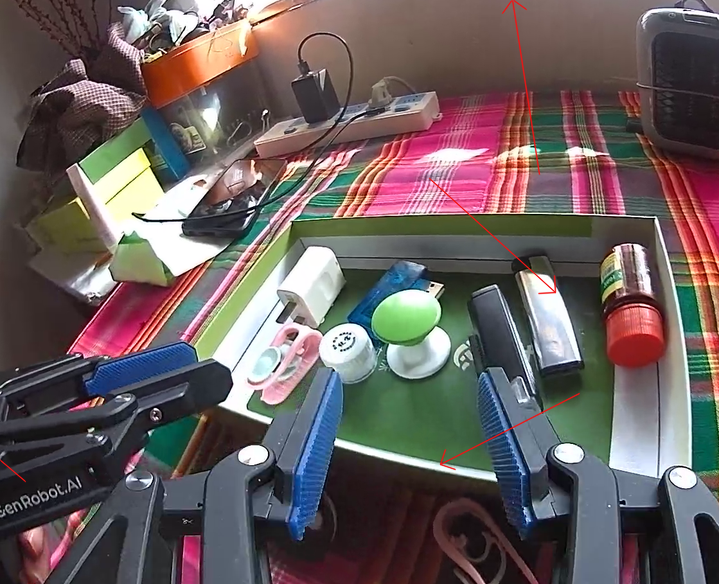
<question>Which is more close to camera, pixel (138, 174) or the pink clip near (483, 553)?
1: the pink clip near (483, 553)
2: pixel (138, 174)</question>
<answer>1</answer>
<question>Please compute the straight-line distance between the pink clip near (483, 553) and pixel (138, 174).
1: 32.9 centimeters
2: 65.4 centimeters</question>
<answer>2</answer>
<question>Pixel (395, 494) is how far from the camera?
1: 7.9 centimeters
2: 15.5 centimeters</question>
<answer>2</answer>
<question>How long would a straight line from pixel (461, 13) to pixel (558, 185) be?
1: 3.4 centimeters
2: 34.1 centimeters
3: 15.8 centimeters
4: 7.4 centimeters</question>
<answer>2</answer>
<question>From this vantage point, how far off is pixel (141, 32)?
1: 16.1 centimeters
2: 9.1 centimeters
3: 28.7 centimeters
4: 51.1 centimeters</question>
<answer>4</answer>
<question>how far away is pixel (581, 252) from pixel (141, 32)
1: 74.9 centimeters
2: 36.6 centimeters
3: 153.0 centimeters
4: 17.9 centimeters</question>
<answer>1</answer>
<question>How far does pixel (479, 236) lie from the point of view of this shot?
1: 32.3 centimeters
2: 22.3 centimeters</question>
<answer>2</answer>
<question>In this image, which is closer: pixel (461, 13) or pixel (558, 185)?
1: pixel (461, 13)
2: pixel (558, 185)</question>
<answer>2</answer>
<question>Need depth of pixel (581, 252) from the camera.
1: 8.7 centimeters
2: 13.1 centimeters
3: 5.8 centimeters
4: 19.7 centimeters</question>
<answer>4</answer>
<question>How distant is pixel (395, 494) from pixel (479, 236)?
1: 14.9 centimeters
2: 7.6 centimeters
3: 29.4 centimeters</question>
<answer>1</answer>
